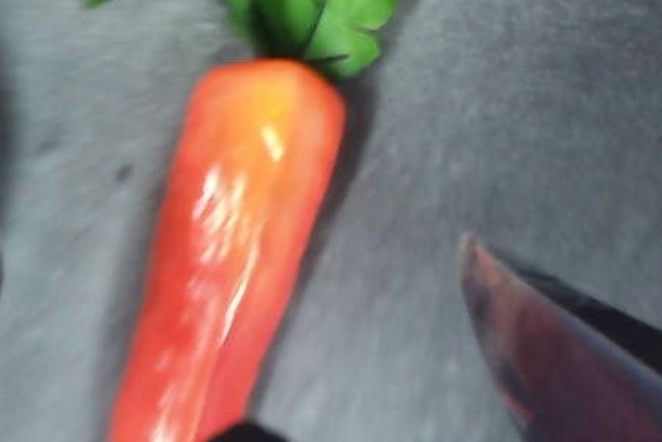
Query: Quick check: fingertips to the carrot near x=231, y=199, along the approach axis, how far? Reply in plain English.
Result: The forward distance from the fingertips along the tool axis to the carrot near x=231, y=199 is 2 cm.
